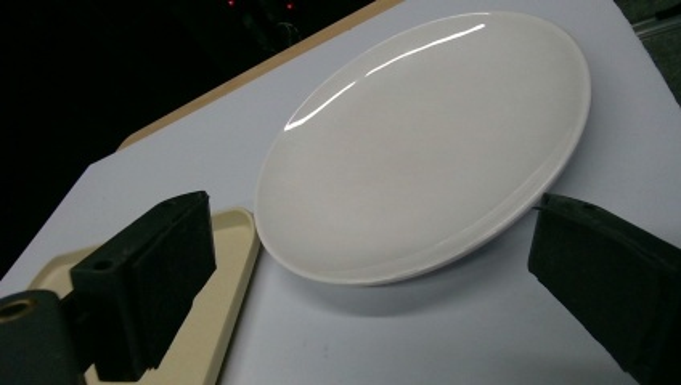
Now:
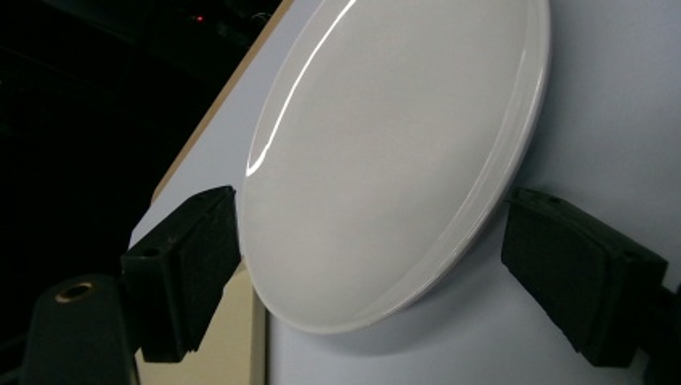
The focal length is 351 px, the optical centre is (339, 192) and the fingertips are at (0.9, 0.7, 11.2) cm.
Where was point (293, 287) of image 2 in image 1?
[296, 237]
